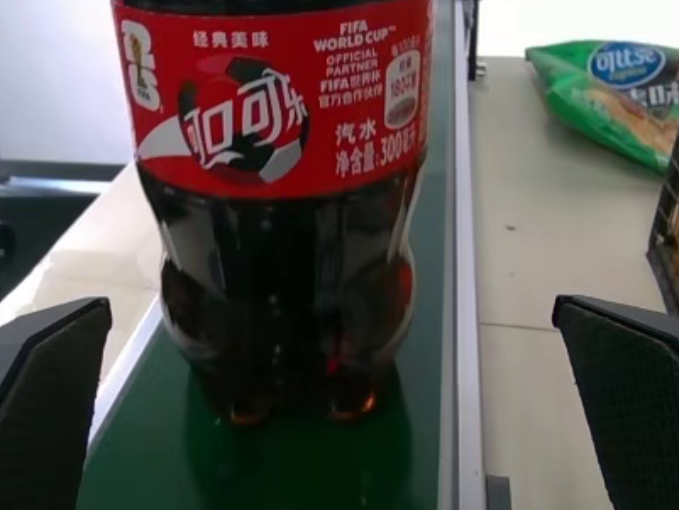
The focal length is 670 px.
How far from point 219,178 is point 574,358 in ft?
0.214

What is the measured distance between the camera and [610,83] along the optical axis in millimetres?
511

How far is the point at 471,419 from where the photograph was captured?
0.160m

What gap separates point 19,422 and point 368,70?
0.079 metres

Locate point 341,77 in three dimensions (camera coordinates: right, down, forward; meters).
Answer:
(0.000, -0.030, 0.113)

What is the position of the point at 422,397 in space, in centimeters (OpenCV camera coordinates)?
(2.0, 3.4, 16.4)

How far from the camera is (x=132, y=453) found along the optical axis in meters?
0.146

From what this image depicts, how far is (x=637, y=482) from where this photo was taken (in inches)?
3.33

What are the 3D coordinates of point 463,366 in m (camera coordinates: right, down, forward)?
(0.031, 0.028, 0.174)

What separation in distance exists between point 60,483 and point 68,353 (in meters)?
0.016

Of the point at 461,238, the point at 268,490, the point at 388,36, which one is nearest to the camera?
the point at 388,36

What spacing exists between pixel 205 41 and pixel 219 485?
9.0cm

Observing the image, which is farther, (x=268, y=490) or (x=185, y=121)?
(x=268, y=490)

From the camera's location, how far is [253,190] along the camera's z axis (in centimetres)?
12.0

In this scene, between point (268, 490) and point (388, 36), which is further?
point (268, 490)

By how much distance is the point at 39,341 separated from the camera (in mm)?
75

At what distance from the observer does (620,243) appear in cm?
35.5

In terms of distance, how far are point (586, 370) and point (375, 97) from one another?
56 millimetres

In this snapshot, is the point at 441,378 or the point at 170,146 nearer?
the point at 170,146

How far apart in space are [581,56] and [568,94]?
136 mm

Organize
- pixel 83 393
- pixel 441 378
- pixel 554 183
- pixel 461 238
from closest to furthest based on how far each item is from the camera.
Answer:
pixel 83 393, pixel 441 378, pixel 461 238, pixel 554 183

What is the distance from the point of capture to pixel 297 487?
141mm

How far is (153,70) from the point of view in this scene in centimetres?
11.3
